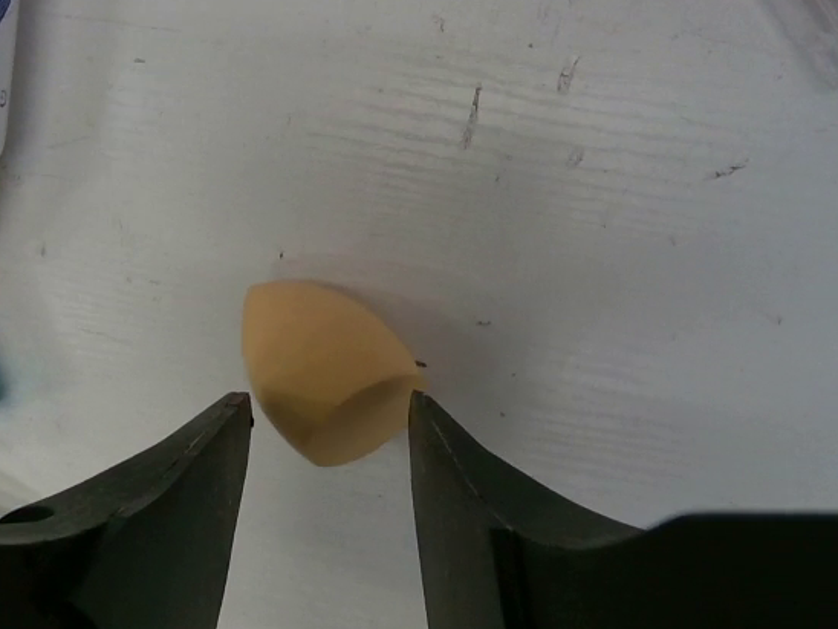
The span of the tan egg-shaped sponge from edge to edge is 3.7 centimeters.
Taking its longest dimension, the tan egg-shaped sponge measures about 5.4 centimeters.
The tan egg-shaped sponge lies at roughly 14.5 centimeters from the camera.
